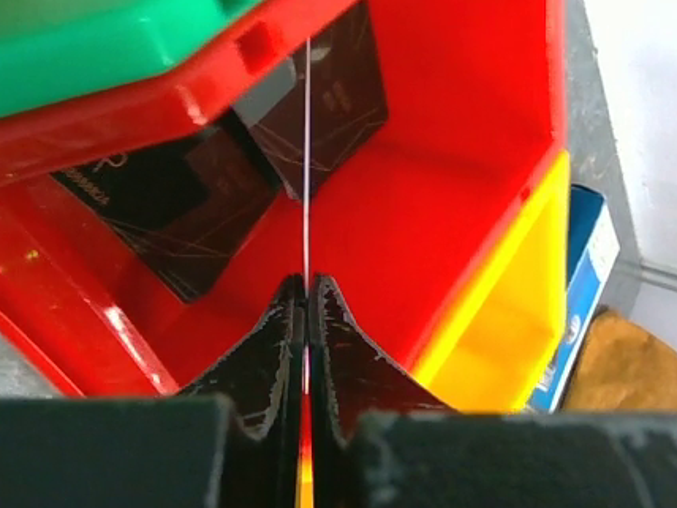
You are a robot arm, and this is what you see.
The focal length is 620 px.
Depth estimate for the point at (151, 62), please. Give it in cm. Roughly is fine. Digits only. 8
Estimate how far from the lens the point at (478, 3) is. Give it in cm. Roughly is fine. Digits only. 19
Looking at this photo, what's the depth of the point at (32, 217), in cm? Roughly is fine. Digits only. 11
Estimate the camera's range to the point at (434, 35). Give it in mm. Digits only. 211
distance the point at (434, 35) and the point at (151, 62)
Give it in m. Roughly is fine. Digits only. 0.15
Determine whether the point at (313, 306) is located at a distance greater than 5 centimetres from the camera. Yep.
